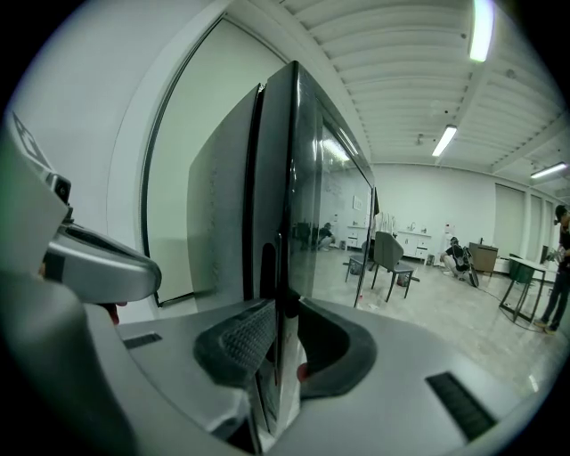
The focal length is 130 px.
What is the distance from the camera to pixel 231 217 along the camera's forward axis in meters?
0.128

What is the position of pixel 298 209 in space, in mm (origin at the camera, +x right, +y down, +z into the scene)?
(8, -16, 101)

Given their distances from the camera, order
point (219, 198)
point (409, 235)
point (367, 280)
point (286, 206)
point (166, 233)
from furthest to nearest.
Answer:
point (409, 235)
point (367, 280)
point (166, 233)
point (219, 198)
point (286, 206)

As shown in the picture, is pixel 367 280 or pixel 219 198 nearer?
pixel 219 198

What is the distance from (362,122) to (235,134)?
321.4 centimetres

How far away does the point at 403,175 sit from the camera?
2924 mm

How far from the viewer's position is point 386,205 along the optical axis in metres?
3.247

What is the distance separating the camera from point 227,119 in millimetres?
135

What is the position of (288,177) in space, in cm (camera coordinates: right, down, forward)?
(0.0, -3.9, 9.5)

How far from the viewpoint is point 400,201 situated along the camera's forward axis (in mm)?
3034

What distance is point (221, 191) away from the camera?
0.139 m

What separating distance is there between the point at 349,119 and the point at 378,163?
218.6 centimetres

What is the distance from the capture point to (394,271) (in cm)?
120.9

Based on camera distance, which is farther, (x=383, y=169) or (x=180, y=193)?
(x=383, y=169)

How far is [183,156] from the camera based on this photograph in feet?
1.623

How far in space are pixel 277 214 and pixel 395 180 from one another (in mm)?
4490

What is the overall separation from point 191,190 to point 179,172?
410 mm

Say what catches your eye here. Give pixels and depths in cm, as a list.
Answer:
- fridge door [306, 206]: 10.5 cm
